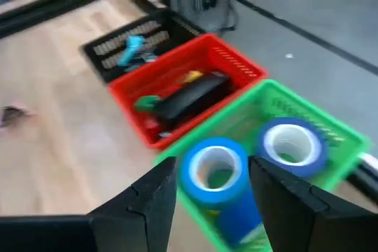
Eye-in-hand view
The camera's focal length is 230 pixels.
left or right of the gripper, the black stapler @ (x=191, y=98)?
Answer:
Left
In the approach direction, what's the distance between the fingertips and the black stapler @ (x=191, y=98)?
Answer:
143 mm
